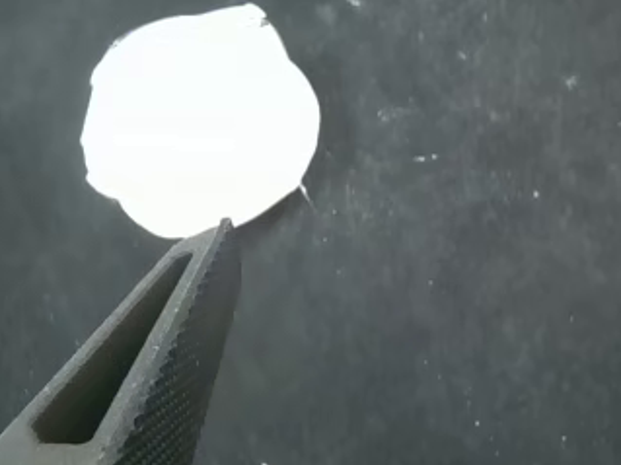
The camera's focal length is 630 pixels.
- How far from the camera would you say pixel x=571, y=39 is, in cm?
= 28.1
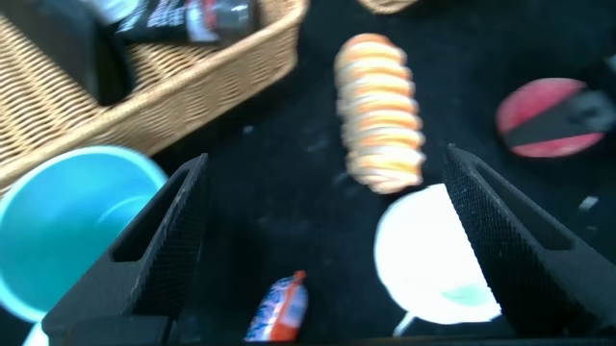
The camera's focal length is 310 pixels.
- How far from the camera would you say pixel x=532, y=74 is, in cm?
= 32.7
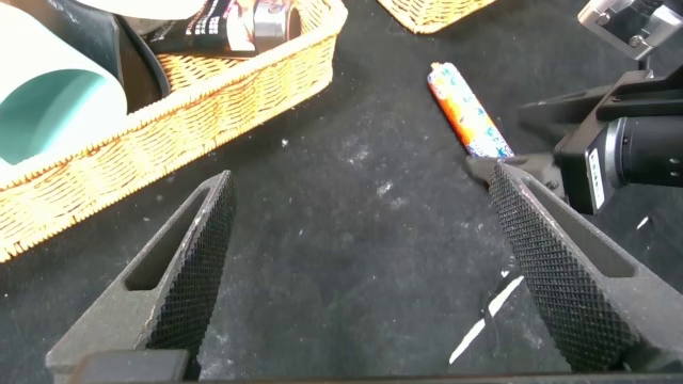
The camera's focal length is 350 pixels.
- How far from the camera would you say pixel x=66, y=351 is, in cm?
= 6.4
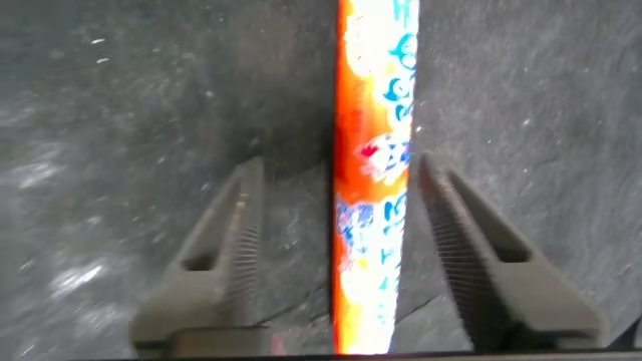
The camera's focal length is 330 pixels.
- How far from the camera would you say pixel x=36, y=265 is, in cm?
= 9.4
